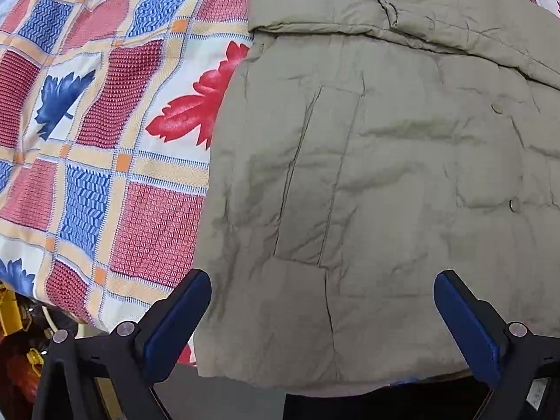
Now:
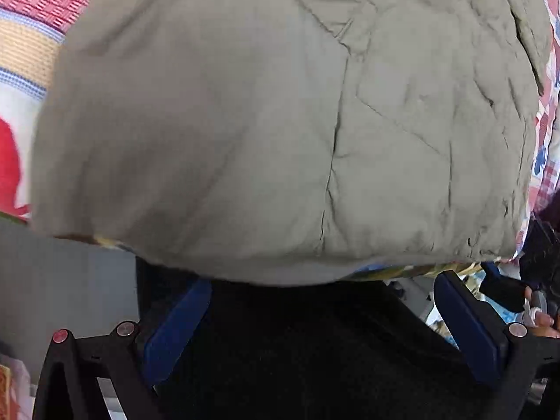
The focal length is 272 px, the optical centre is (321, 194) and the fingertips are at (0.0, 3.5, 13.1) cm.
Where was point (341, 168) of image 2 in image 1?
[338, 338]
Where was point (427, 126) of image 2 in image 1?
[409, 284]
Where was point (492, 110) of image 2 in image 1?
[509, 210]
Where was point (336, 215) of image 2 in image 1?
[343, 362]
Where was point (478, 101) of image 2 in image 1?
[476, 222]
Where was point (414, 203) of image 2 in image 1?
[408, 342]
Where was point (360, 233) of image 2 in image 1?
[365, 370]
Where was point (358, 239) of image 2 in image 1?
[365, 373]
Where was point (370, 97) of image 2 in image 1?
[349, 289]
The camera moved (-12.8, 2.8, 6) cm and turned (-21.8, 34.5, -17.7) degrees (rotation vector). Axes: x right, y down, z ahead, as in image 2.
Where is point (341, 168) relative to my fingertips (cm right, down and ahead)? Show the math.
Match in image 1: (338, 338)
Lens distortion: noticeable, but triangulation still works here
With the camera's turn undone = (338, 338) rotated by (21.8, -34.5, 17.7) degrees = (133, 208)
Shift in x = 133 - 341 = -208 px
Pixels from centre = 133 - 321 = -188 px
Depth = (focal length * move right - pixels from centre * move ahead) / shift = (272 * (-12.8) - (-188) * 6) / (-208) = (-3481.6 - (-1128)) / (-208) = -2353.6 / (-208) = 11.3 cm
Right of the camera = (x - centre x) * depth / focal length = (341 - 321) * 11.3 / 272 = 0.8 cm
Down from the camera = (y - centre y) * depth / focal length = (168 - 194) * 11.3 / 272 = -1.1 cm
From the fingertips = (right, down, depth) - fingertips = (0.8, -1.1, 11.3) - (0.0, 3.5, 13.1) = (0.8, -4.6, -1.8) cm
Between the fingers? no
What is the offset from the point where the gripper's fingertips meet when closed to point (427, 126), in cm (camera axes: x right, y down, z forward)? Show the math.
Match in image 1: (409, 284)
Lens distortion: small
With the camera's turn undone = (409, 284) rotated by (21.8, -34.5, 17.7) degrees = (226, 172)
Shift in x = 226 - 427 = -201 px
Pixels from centre = 226 - 321 = -95 px
Depth = (focal length * move right - pixels from centre * move ahead) / shift = (272 * (-12.8) - (-95) * 6) / (-201) = (-3481.6 - (-570)) / (-201) = -2911.6 / (-201) = 14.5 cm
Right of the camera ~ 6.1 cm
Down from the camera ~ -4.0 cm
From the fingertips = (right, down, depth) - fingertips = (6.1, -4.0, 14.5) - (0.0, 3.5, 13.1) = (6.1, -7.5, 1.4) cm
Between the fingers? no
